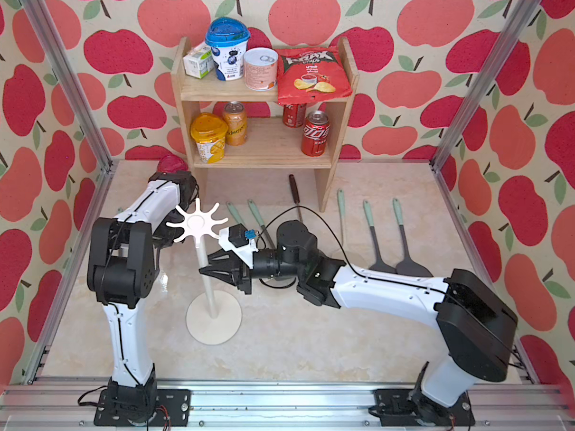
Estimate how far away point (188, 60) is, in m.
0.79
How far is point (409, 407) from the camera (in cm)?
74.8
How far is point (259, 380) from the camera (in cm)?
79.8
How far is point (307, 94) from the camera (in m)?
0.74
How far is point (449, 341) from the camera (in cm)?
46.7
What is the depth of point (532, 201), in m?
0.84
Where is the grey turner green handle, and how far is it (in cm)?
(379, 266), 97.2 cm
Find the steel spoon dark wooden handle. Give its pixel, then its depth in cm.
(292, 180), 116.7 cm
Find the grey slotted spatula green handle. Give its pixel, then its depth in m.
(408, 267), 0.968 m
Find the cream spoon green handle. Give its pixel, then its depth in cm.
(341, 201), 111.3 cm
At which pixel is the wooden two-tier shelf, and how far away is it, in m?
(270, 143), 0.988 m
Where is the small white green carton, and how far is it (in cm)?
(199, 62), 78.4 cm
